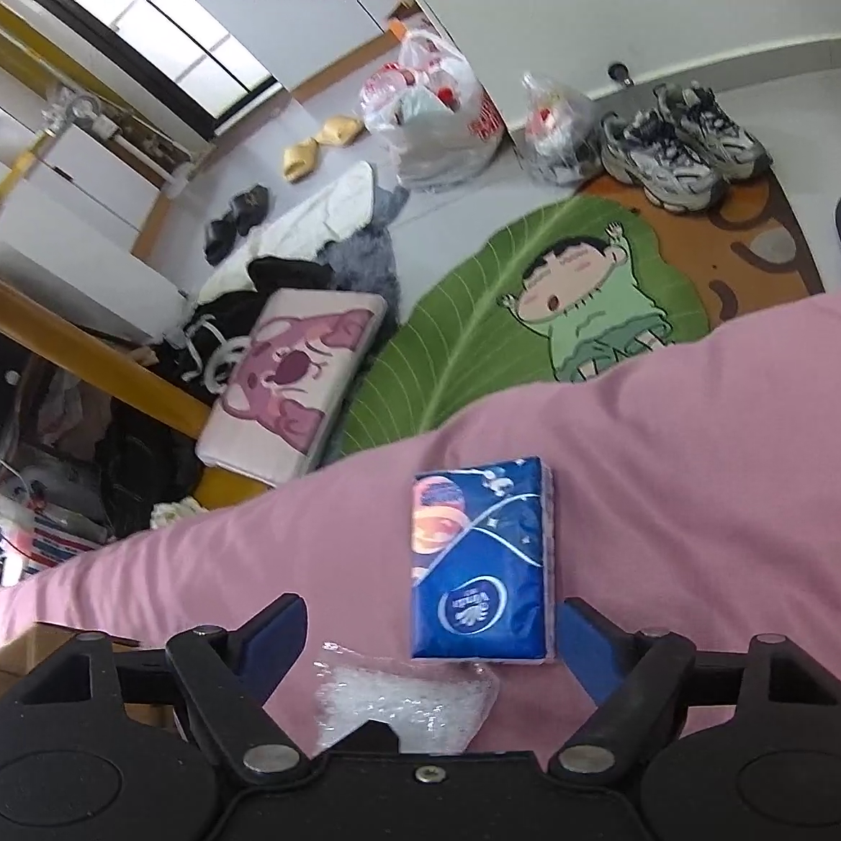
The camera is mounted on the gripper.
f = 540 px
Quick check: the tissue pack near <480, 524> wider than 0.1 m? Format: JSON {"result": false}
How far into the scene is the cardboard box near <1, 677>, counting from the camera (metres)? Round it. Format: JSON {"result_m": 0.27}
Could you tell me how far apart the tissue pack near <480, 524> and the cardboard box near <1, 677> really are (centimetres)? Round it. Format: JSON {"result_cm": 36}
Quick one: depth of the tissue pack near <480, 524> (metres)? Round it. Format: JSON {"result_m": 0.18}
